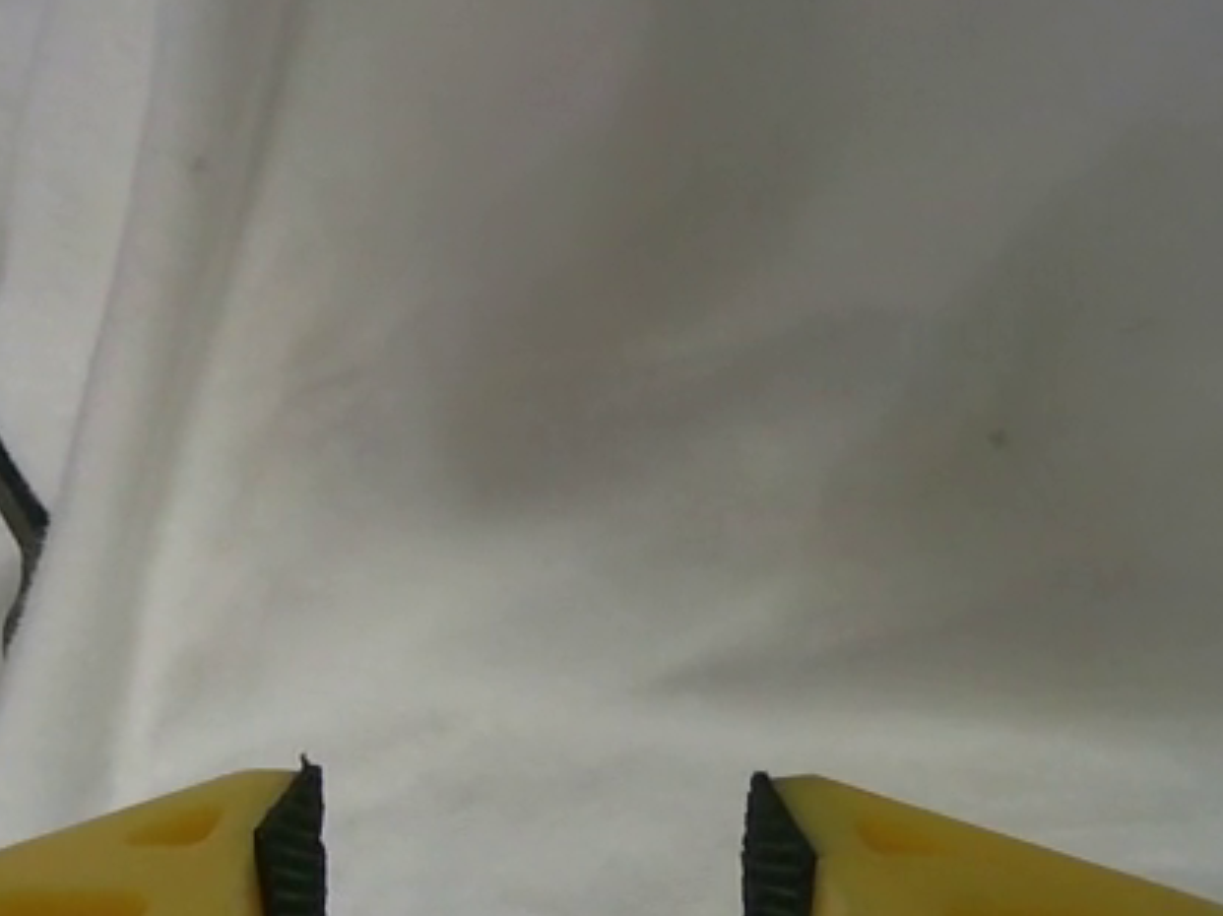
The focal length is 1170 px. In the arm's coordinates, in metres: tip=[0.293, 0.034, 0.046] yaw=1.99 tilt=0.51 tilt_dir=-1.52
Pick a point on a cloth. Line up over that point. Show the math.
Cloth: pixel (763, 296)
Where the gripper would land: (686, 650)
Error right in the picture ≈ 0.006 m
Error up in the picture ≈ 0.039 m
Picture right, in the arm's axes = (cos(yaw), sin(yaw)) = (cos(1.99), sin(1.99)) = (-0.407, 0.913)
Picture up, in the arm's axes = (-sin(yaw), cos(yaw)) = (-0.913, -0.407)
Move = error right * picture right + error up * picture up = 0.006 * (-0.407, 0.913) + 0.039 * (-0.913, -0.407) = (-0.038, -0.010) m
Goal = tip + move = (0.293, 0.034) + (-0.038, -0.010) = (0.255, 0.024) m
Distance to move = sqrt((-0.038)^2 + (-0.010)^2) = 0.039 m
Already lined up (within 0.02 m)? 0.039 >= 0.02, so no
